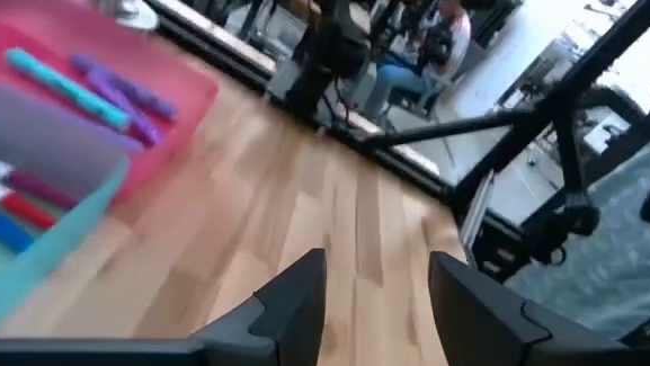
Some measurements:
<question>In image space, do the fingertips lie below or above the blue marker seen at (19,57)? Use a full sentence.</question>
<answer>The fingertips appear below the blue marker seen at (19,57) in the image.</answer>
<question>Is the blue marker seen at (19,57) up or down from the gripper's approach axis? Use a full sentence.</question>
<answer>For pointing at the blue marker seen at (19,57), the required vertical shift in the tool frame is up.</answer>
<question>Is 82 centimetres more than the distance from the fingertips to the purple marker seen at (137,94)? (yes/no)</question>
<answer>yes</answer>
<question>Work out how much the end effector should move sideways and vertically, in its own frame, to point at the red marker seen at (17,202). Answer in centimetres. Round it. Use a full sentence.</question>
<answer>To line the gripper up with the red marker seen at (17,202) in its own frame, it should move 25 centimetres left and 3 centimetres down.</answer>
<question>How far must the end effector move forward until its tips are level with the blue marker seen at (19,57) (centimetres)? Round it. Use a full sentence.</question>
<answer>The axial distance from the jaws to the blue marker seen at (19,57) is 28 centimetres.</answer>
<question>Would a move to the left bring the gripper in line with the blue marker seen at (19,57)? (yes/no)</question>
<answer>yes</answer>
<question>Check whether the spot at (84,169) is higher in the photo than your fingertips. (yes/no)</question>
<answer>Yes.</answer>
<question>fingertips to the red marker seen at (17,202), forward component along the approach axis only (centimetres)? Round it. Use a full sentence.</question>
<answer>The forward distance from the fingertips along the gripper's axis to the red marker seen at (17,202) is 14 centimetres.</answer>
